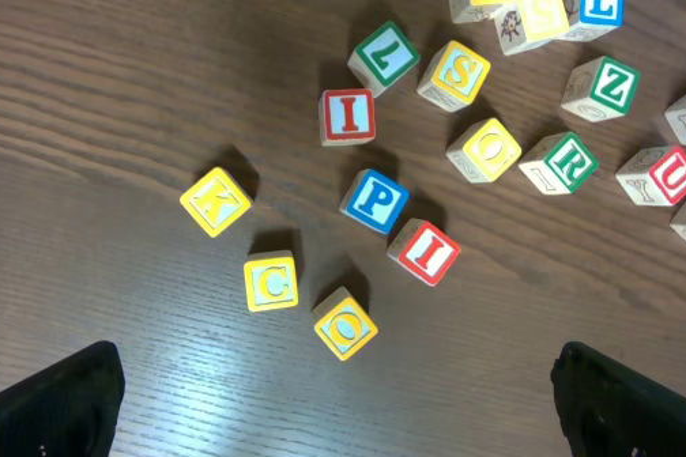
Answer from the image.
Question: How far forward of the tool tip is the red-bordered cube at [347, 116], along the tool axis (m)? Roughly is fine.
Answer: about 0.19 m

